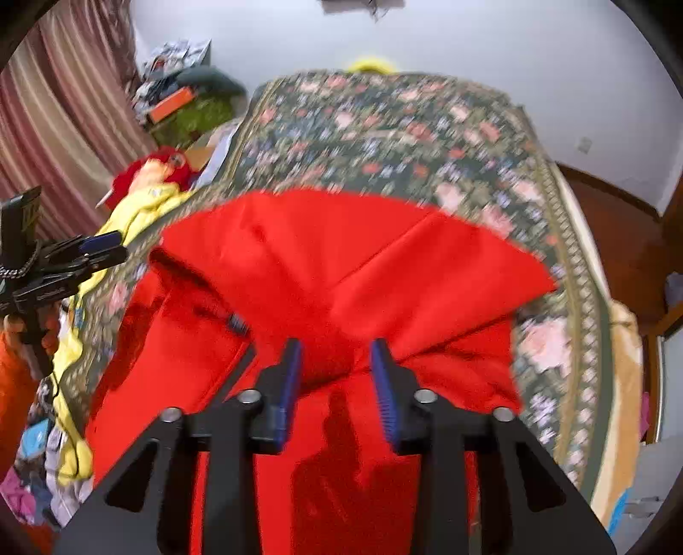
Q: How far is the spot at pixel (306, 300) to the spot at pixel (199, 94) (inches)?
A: 69
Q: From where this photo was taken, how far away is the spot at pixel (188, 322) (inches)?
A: 9
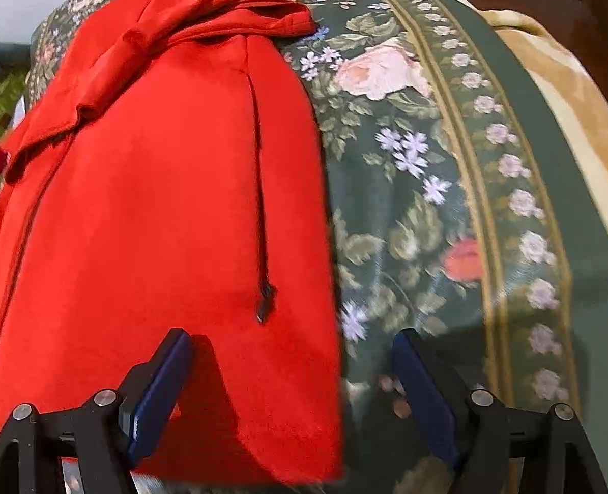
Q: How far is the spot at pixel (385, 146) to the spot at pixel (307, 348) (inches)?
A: 4
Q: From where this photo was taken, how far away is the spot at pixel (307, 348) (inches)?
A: 4
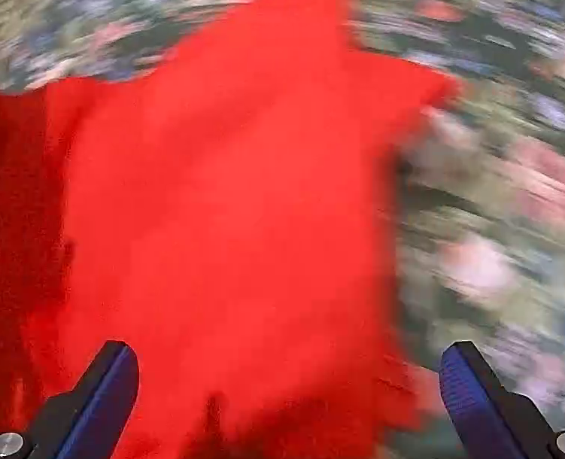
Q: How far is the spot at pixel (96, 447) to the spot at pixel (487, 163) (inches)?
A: 9
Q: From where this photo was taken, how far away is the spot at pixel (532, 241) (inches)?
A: 8
